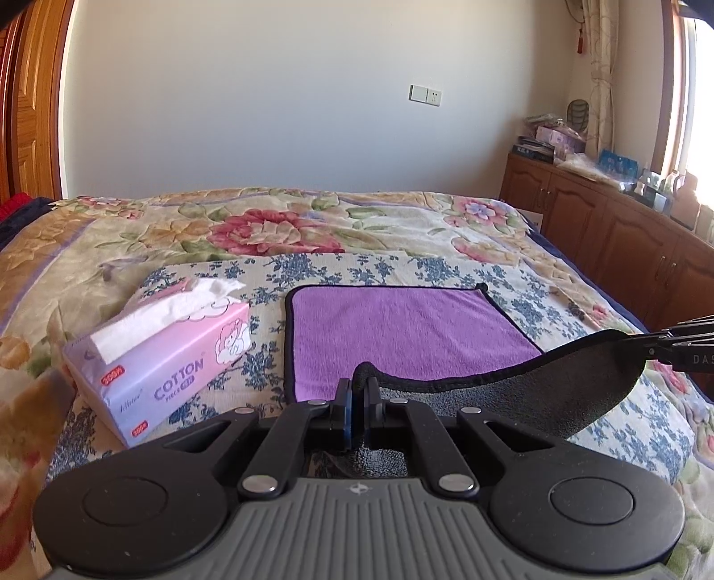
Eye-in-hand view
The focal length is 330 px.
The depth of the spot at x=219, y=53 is 1.11 m.
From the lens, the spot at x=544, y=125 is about 1.46 m away.
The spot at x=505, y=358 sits 0.34 m from the camera.
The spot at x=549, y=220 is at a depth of 1.46 m.
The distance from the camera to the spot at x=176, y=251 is 0.53 m.
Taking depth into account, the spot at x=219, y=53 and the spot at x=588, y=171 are 1.81 m apart.
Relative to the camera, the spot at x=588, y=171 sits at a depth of 1.17 m.
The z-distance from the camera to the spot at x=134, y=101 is 1.10 m.
